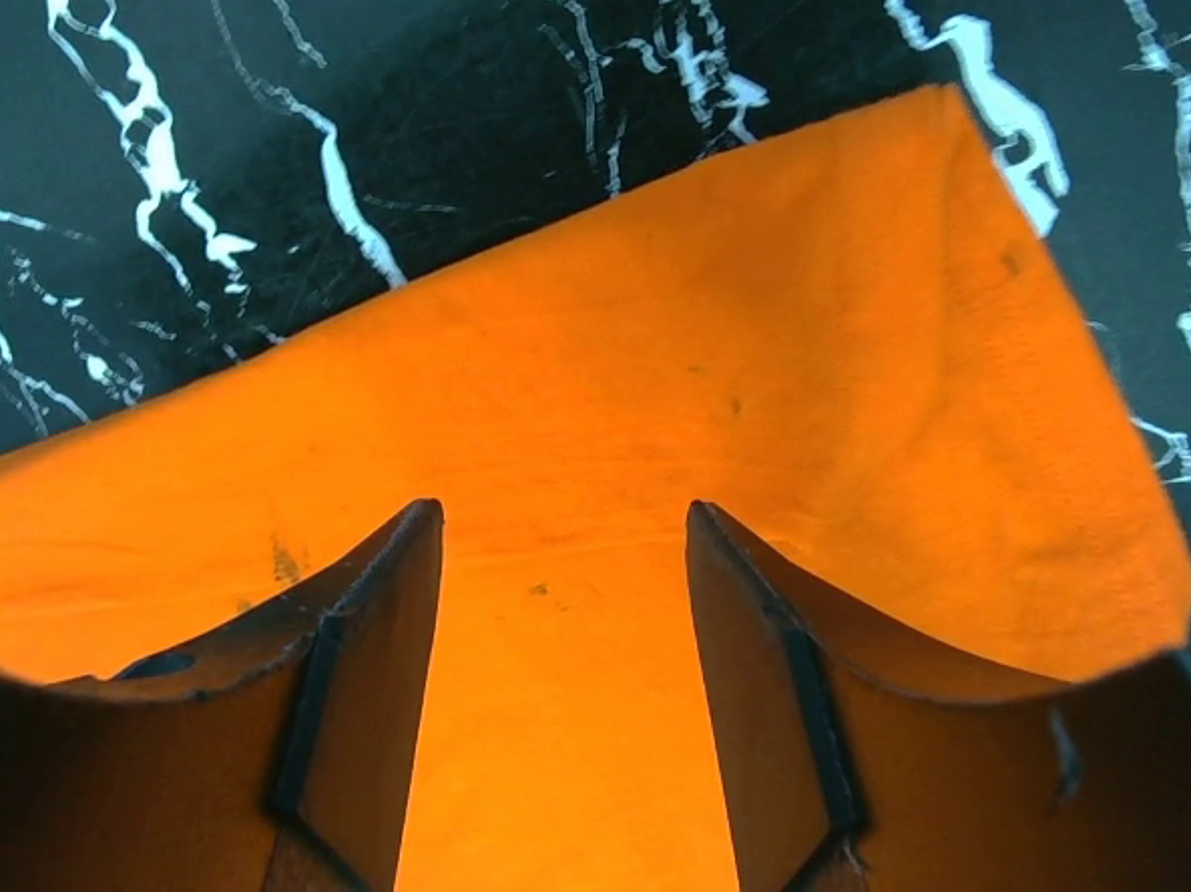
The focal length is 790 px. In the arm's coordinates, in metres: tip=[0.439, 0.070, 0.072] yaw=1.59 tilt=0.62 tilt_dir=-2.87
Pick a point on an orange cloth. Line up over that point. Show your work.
Orange cloth: at (818, 334)
Where the gripper would land: (602, 434)
Gap right in the image: about 0.051 m
Gap up in the image: about 0.028 m
Image right, in the arm's axes = (cos(yaw), sin(yaw)) = (cos(1.59), sin(1.59)) = (-0.019, 1.000)
Image up, in the arm's axes = (-sin(yaw), cos(yaw)) = (-1.000, -0.019)
Move = gap right * image right + gap up * image up = 0.051 * (-0.019, 1.000) + 0.028 * (-1.000, -0.019) = (-0.029, 0.050) m
New position = tip + move = (0.439, 0.070) + (-0.029, 0.050) = (0.410, 0.120) m
Distance to move = sqrt((-0.029)^2 + 0.050^2) = 0.058 m
Lined up to begin with (within 0.02 m)? 0.058 >= 0.02, so no
